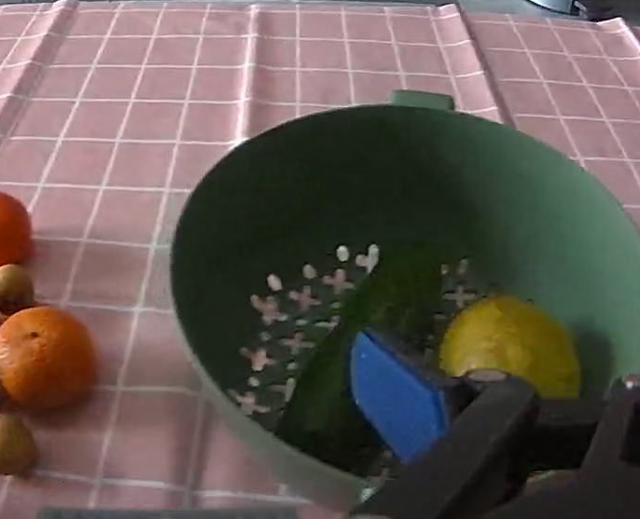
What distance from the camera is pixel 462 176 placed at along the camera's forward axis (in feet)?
1.10

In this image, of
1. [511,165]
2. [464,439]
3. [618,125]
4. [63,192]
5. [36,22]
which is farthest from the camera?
[36,22]

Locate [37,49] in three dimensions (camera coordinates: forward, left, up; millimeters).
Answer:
(496, 218, 163)

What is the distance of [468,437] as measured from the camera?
0.08 metres

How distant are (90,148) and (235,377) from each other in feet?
0.65

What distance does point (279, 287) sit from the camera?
0.34 meters

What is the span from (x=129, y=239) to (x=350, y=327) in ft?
0.49

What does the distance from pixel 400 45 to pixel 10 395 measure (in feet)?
1.29

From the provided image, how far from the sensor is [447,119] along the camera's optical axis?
325mm

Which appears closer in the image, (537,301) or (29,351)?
(29,351)

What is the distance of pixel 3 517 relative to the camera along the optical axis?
0.25m

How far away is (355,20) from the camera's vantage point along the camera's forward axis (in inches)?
21.89

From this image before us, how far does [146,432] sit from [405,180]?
0.557ft

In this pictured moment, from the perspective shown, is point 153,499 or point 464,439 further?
point 153,499

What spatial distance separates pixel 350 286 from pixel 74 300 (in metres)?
0.14

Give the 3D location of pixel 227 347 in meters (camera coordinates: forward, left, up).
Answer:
(0.300, 0.039, -0.038)

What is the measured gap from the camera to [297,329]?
0.33 metres

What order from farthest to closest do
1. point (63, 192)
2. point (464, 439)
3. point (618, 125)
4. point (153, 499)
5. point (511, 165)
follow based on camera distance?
1. point (618, 125)
2. point (63, 192)
3. point (511, 165)
4. point (153, 499)
5. point (464, 439)

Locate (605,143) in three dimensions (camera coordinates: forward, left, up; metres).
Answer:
(0.456, -0.203, 0.074)

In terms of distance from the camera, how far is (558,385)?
0.829 feet

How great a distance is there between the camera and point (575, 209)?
1.003ft

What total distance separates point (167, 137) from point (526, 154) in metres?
0.23

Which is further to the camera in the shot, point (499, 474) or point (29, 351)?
point (29, 351)
